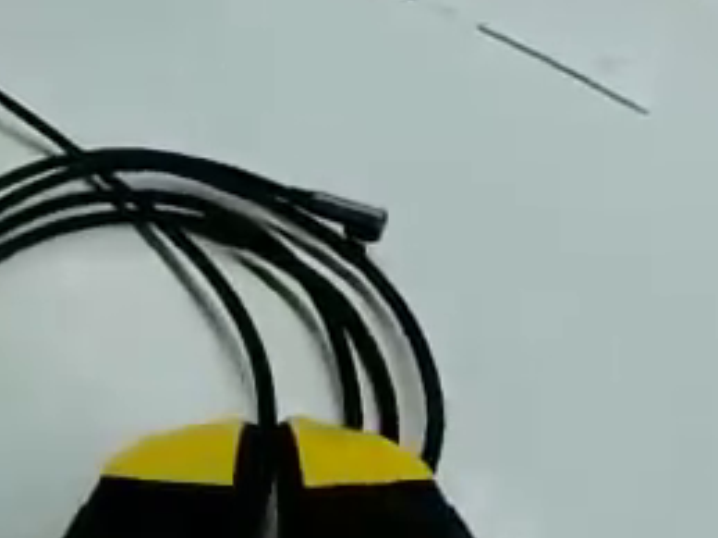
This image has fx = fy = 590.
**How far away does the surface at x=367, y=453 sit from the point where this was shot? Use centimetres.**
10.4

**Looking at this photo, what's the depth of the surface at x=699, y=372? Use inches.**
7.3

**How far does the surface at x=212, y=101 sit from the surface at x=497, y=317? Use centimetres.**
15.4

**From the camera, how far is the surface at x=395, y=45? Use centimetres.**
31.9

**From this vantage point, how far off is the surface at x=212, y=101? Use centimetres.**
24.6

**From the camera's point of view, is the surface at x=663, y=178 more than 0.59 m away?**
nope

